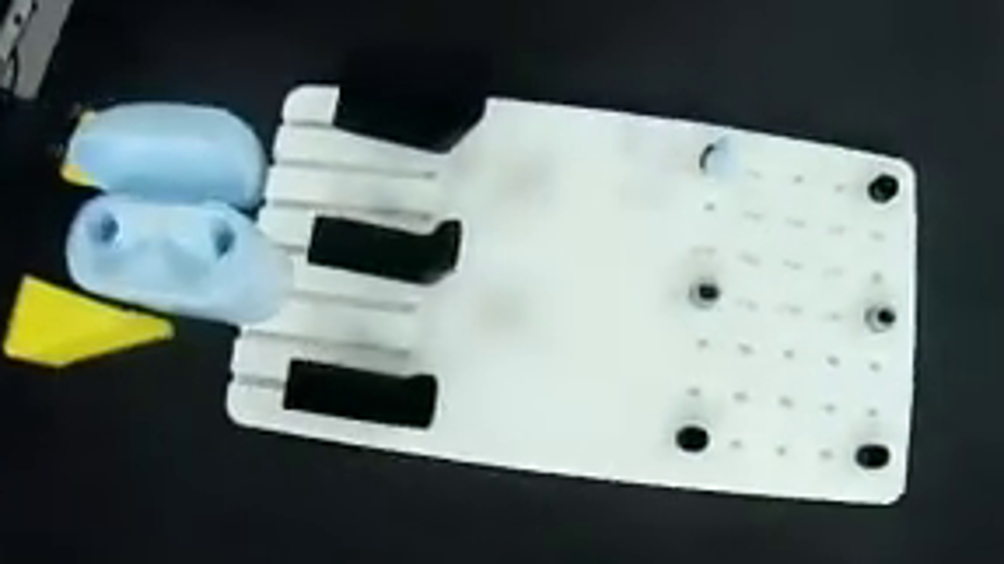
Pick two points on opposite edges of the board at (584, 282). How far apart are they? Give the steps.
Physical size ≈ 15.8 cm
Edge pixels: (561, 476), (605, 114)
Size in the image = sqrt((605 - 561)^2 + (476 - 114)^2) = 365 px
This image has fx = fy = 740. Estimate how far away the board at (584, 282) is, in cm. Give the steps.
Distance from the camera = focal length * physical size / size in the image = 740 * 15.8 / 365 = 32.0 cm
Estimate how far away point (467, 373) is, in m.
0.302
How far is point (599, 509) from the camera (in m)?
0.302
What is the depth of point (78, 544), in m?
0.295
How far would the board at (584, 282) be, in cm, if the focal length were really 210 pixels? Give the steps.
Distance from the camera = focal length * physical size / size in the image = 210 * 15.8 / 365 = 9.1 cm
